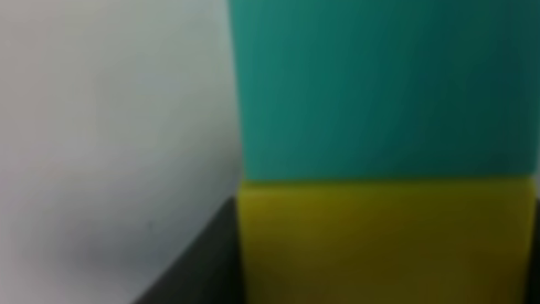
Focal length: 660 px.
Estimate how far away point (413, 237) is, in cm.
10.2
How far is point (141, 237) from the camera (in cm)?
10.8
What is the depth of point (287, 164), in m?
0.096
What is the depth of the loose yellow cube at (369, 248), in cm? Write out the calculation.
True size ≈ 4.5 cm
Opposite edges: (242, 248), (530, 248)
Apparent size = 530 - 242 = 288 px
Distance = focal length · true size / apparent size = 660 · 4.5 / 288 = 10.3 cm
